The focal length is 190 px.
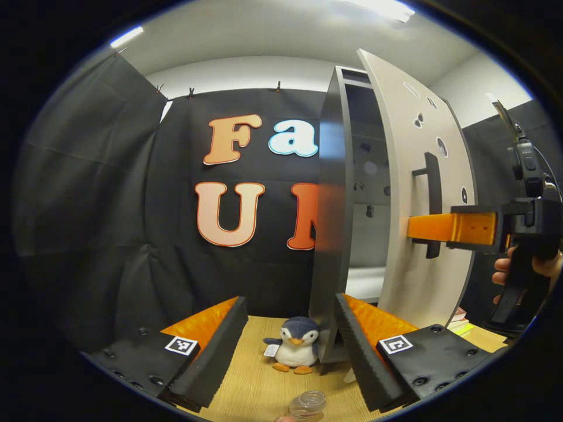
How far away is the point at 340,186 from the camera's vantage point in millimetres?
346

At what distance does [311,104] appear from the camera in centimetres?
82.3

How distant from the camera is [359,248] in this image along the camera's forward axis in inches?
22.50

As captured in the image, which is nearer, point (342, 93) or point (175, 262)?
point (342, 93)

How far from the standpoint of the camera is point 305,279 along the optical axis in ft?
2.303

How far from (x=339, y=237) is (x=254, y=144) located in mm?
640

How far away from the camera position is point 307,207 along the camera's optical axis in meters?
0.710

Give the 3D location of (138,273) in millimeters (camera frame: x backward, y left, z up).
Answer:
(-622, 655, -315)

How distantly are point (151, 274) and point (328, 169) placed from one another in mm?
912

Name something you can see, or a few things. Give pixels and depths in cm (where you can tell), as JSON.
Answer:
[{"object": "plush penguin", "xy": [295, 347], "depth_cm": 36.2}, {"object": "wooden tabletop", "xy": [261, 387]}, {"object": "pale wall", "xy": [243, 73]}]

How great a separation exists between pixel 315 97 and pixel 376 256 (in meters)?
0.918

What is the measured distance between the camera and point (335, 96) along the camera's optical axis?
0.366 m

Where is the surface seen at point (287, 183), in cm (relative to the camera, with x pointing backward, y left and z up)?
(-73.1, -2.2, 12.2)

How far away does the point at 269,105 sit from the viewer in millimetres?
821

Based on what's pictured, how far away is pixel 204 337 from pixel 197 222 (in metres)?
0.759

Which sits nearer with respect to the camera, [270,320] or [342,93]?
[342,93]

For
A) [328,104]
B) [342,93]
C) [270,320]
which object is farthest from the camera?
[270,320]

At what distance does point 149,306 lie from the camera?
2.018 ft
